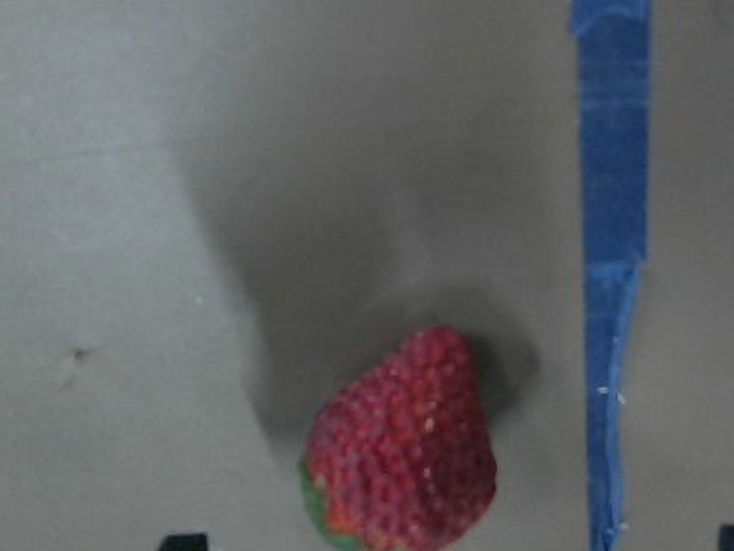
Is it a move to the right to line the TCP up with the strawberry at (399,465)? no
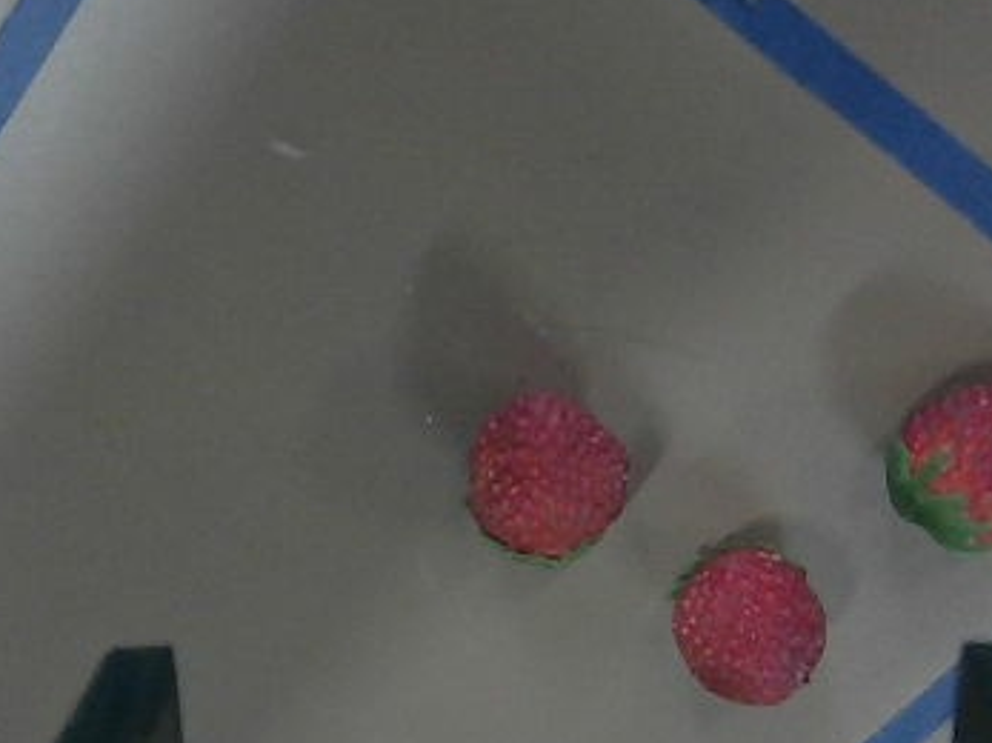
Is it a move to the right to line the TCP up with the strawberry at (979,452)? yes
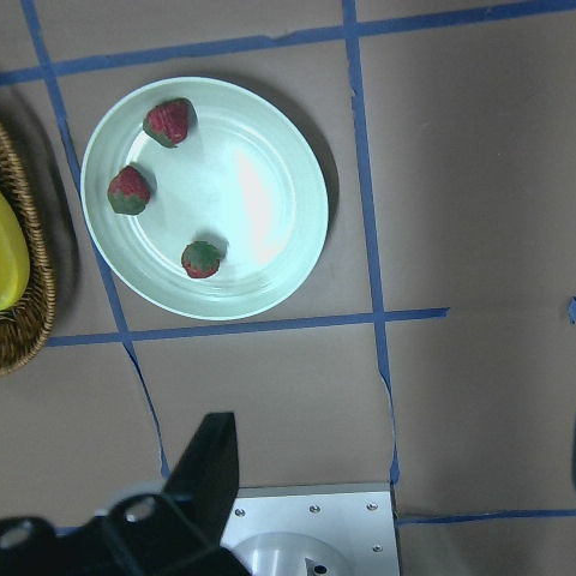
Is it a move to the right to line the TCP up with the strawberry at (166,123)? no
